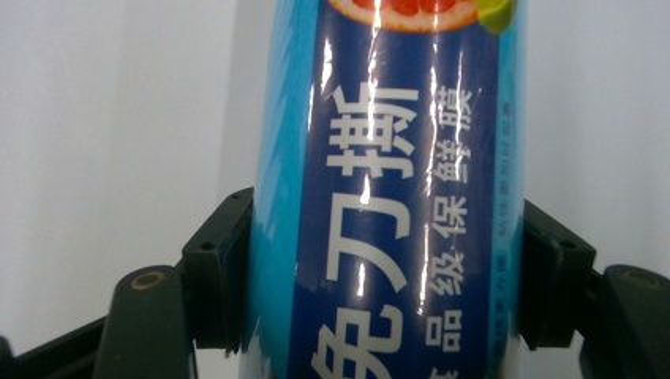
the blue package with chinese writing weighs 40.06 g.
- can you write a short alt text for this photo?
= a blue package with white chinese lettering and a picture of cut fruit sits between two black gripper fingers.
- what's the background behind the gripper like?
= it's a plain, pale whitish surface with nothing else on it.
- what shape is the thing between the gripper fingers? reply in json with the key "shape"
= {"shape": "cylinder"}
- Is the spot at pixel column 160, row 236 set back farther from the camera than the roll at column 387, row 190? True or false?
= True.
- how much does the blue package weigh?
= the blue package weighs 40.06 g.
